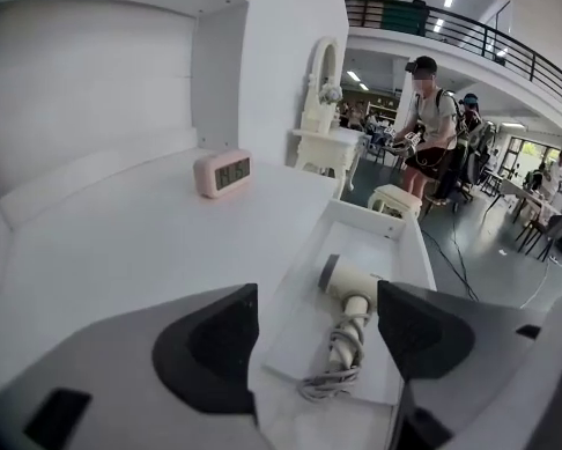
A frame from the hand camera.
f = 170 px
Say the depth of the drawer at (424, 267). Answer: I'd estimate 24.6 centimetres.
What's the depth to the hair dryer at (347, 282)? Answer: Somewhere near 27.3 centimetres.
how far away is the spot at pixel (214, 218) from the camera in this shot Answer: Estimated at 31.0 centimetres.
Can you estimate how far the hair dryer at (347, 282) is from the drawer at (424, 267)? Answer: That's roughly 14.6 centimetres.
